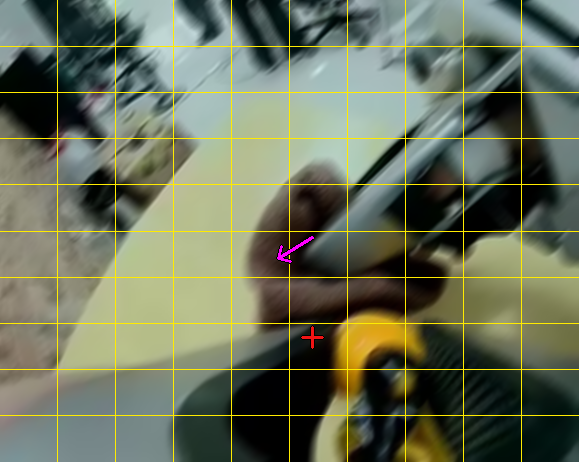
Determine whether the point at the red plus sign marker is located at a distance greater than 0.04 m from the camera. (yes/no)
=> Yes
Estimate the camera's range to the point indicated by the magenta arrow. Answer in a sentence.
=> It's roughly 0.150 m from the lens.
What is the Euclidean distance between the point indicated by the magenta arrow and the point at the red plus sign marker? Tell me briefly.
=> About 0.078 m apart.
